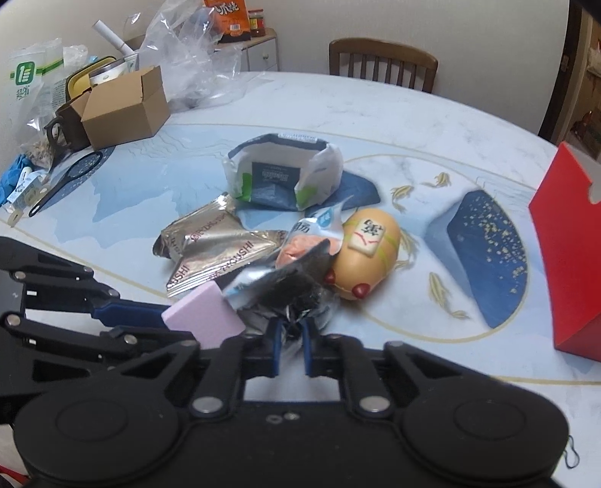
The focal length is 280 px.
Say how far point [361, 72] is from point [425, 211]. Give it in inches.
Approx. 42.2 in.
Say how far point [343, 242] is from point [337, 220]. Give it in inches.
Approx. 0.7 in.
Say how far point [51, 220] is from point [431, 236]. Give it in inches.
Approx. 18.9 in.
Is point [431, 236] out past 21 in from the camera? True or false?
False.
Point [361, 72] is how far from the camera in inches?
Approx. 41.6 in.
